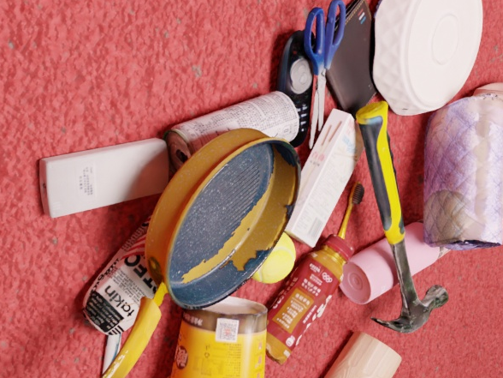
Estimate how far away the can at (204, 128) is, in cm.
82.9
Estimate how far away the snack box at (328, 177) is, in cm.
95.6
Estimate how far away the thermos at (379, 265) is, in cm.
111.1
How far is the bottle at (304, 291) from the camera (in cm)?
99.6
